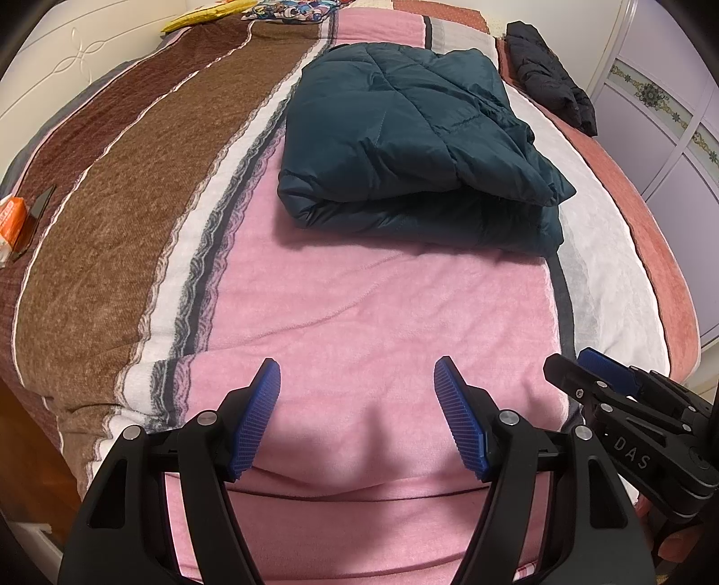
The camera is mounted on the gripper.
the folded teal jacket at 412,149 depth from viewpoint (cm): 16.8
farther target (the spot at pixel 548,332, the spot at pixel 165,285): spot at pixel 548,332
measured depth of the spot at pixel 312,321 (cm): 21.2
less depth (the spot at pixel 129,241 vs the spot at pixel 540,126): spot at pixel 129,241
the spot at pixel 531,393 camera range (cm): 21.2
